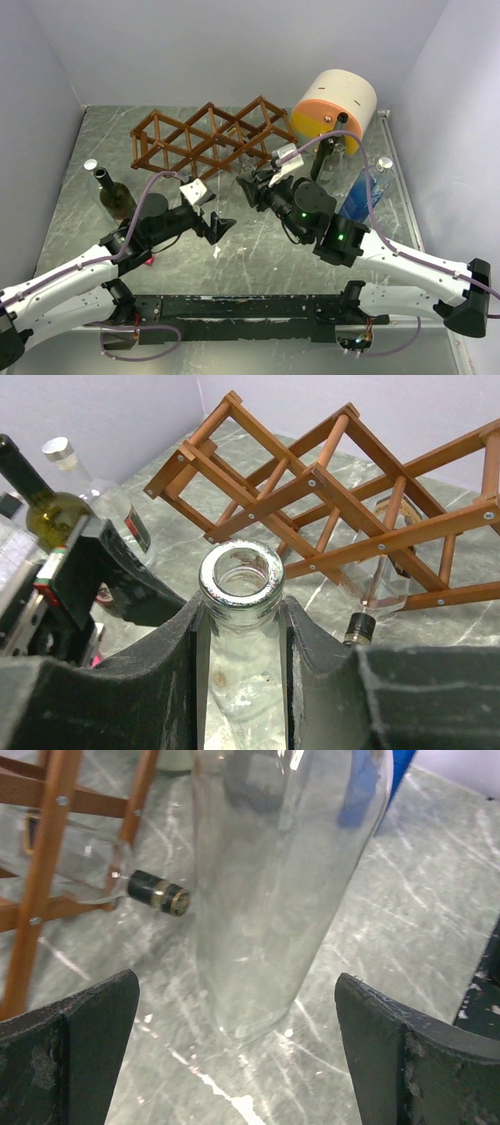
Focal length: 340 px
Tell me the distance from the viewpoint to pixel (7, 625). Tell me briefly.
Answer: Somewhere near 170 millimetres.
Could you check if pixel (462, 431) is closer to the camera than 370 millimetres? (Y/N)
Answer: N
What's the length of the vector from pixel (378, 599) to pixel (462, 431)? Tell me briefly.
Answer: That's roughly 360 millimetres.
